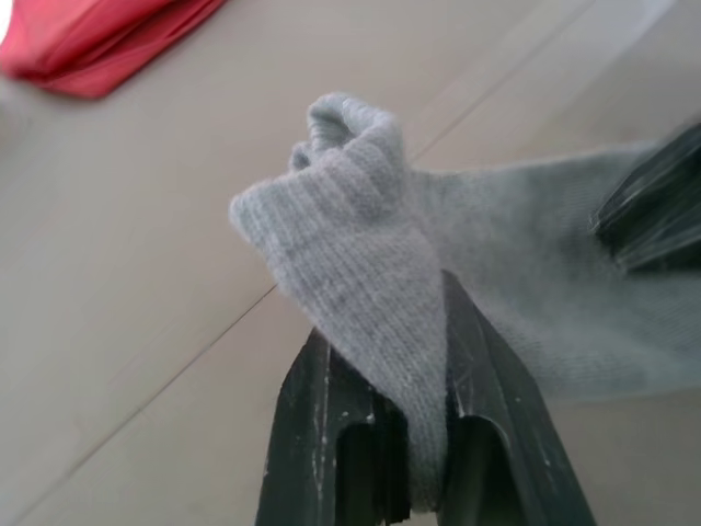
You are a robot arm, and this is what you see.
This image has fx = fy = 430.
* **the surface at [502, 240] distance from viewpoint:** 12cm
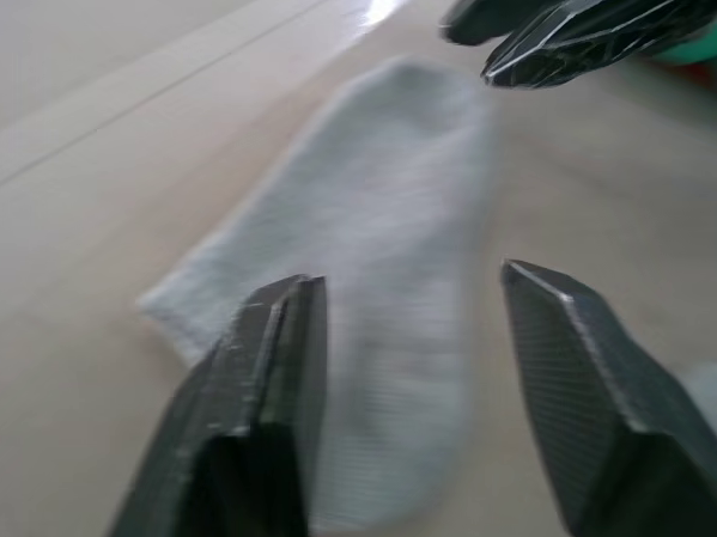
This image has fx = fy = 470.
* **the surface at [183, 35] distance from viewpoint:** 25cm
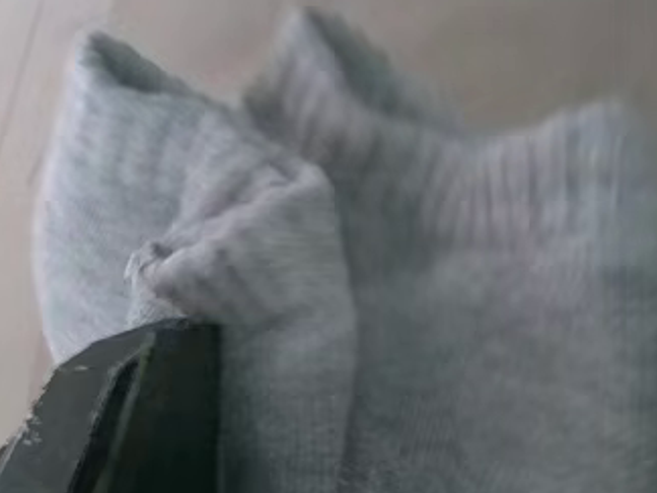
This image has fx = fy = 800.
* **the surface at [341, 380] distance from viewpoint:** 9cm
